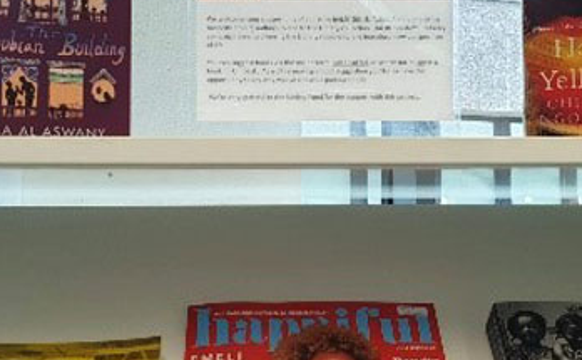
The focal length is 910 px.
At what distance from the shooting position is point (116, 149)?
0.79 metres

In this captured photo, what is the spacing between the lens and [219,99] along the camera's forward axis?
92 centimetres

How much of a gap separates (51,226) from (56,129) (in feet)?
0.66

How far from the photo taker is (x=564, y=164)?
34.0 inches

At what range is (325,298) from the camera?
104 cm

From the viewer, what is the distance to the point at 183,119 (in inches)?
76.9

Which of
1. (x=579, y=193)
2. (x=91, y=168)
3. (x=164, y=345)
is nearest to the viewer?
(x=91, y=168)

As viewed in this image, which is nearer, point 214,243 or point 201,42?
point 201,42

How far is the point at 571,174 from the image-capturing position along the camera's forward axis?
106 cm

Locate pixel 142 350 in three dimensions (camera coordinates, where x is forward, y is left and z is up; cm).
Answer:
(98, 16, -18)

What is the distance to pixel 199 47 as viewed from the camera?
0.92 metres

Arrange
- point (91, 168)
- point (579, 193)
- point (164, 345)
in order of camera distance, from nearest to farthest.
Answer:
1. point (91, 168)
2. point (164, 345)
3. point (579, 193)

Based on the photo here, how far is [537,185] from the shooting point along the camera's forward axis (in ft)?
3.76

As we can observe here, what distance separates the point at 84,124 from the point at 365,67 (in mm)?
292

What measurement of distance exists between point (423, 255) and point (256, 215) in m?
0.21

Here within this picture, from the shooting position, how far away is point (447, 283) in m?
1.07

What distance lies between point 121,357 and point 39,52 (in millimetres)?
329

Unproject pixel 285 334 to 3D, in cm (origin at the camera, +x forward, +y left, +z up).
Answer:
(99, 1, -17)

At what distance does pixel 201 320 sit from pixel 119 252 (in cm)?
14

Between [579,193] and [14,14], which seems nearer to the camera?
[14,14]

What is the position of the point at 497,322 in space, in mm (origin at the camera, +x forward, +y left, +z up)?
(1000, -229, -158)

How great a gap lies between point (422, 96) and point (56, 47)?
0.38 meters
